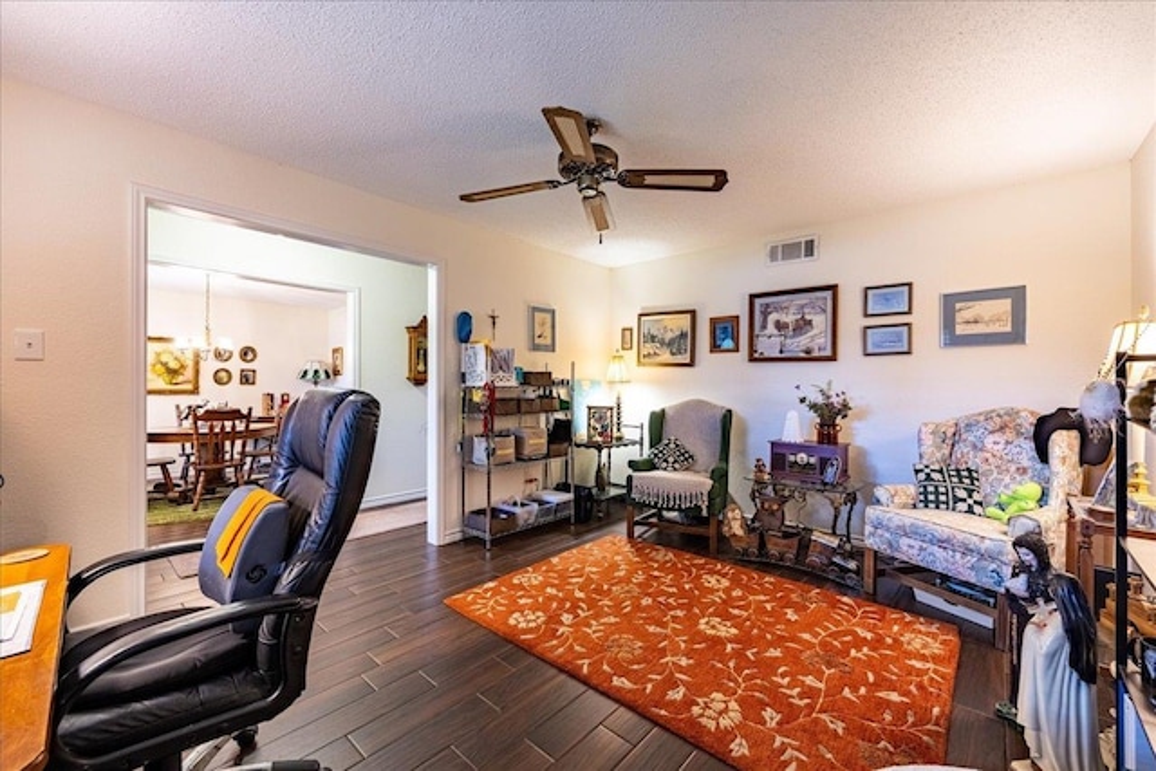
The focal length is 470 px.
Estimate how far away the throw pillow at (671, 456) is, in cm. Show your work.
Edge pixels: (648, 456), (694, 456)
Actual span ≈ 39.0 cm
Apparent span = 694 - 648 = 46 px
Depth = focal length * actual span / apparent span = 470 * 39.0 / 46 = 398.5 cm
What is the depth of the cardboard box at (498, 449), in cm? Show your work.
Edge pixels: (466, 447), (515, 443)
Actual span ≈ 38.7 cm
Apparent span = sqrt((515 - 466)^2 + (447 - 443)^2) = 49 px
Depth = focal length * actual span / apparent span = 470 * 38.7 / 49 = 371.2 cm
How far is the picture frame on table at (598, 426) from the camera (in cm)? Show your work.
Edge pixels: (600, 405), (600, 442)
Actual span ≈ 35.5 cm
Apparent span = 442 - 405 = 37 px
Depth = focal length * actual span / apparent span = 470 * 35.5 / 37 = 450.9 cm
